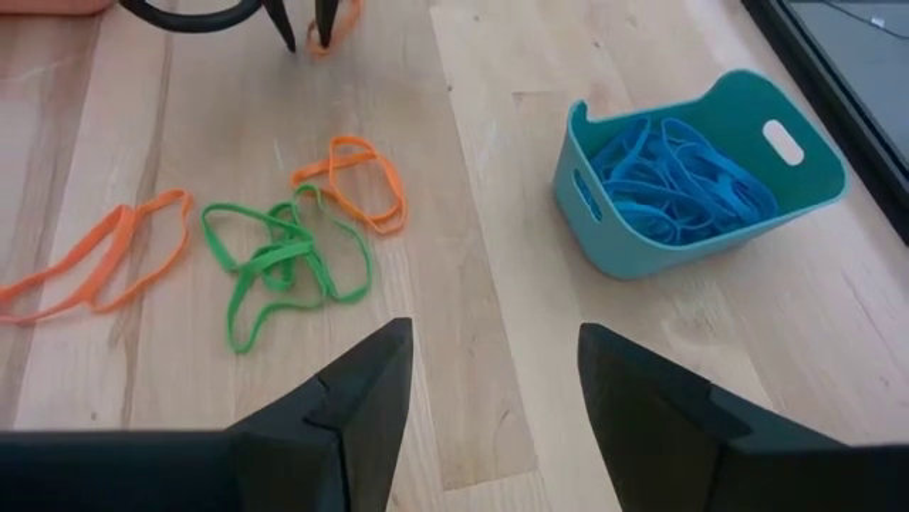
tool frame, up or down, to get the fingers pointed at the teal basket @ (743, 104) up
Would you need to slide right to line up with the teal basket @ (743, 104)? yes
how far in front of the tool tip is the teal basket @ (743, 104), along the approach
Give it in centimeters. 21.8
